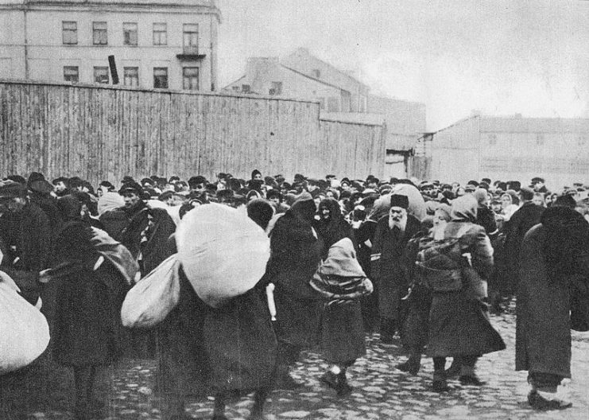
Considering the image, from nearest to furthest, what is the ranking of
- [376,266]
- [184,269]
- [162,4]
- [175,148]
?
[184,269], [376,266], [175,148], [162,4]

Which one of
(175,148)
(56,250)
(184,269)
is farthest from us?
(175,148)

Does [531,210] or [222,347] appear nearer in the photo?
[222,347]

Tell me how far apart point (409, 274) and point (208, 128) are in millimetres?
20097

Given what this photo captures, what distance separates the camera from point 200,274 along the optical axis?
522 centimetres

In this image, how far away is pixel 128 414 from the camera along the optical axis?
253 inches

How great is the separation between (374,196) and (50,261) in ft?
20.4

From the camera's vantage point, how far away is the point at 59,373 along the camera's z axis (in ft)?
25.7

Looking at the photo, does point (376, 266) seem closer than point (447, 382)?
No

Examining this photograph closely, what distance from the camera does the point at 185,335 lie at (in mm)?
5457

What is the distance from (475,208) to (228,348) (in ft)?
10.8

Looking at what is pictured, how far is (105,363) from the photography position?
6.56m

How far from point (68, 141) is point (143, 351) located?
18.2 metres

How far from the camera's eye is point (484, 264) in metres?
7.29

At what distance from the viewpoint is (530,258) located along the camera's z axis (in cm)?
683

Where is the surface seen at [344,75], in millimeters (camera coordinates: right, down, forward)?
(3901, -10495, 56062)

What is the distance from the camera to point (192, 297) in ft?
17.7

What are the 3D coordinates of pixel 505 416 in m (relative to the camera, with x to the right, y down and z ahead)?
(1.88, 1.84, 6.43)

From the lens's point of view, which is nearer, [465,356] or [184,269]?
[184,269]

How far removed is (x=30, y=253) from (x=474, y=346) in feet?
15.4

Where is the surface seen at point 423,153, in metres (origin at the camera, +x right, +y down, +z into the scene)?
(8.29, -3.61, 46.34)

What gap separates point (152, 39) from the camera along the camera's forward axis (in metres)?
43.1

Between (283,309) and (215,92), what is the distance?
2082 cm
